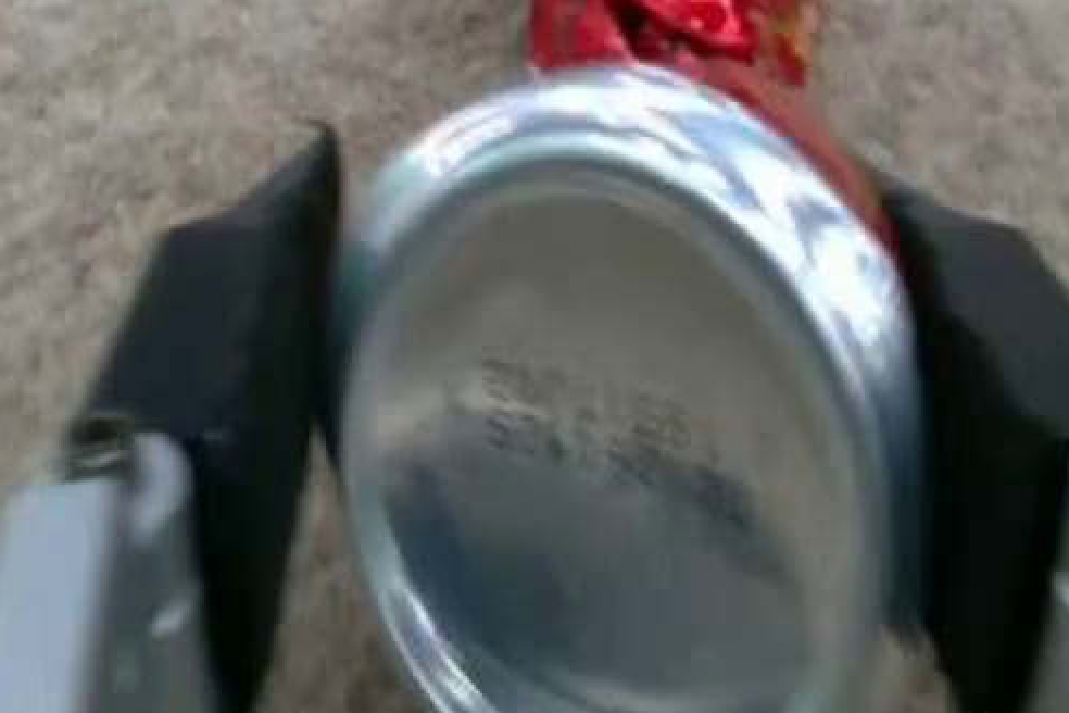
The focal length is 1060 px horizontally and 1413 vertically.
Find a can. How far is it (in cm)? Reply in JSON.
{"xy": [631, 470], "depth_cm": 9.4}
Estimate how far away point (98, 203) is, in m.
0.167
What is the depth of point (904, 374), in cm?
9.0
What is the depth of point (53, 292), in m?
0.158
